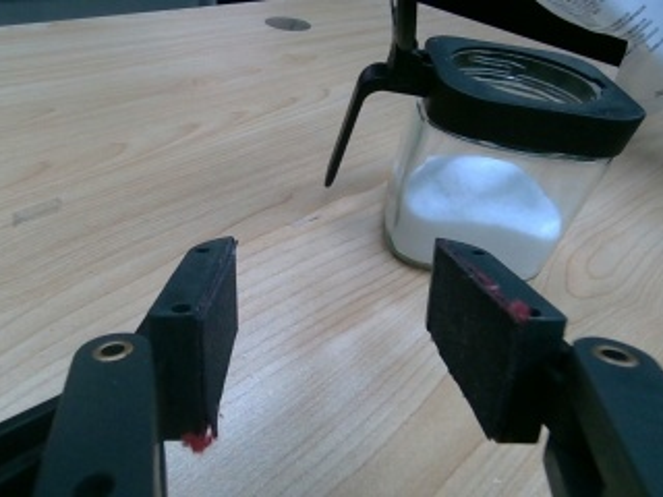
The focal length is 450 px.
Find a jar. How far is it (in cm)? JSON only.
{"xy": [521, 127], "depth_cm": 15.2}
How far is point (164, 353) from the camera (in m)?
0.072
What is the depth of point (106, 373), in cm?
6.1
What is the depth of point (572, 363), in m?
0.065
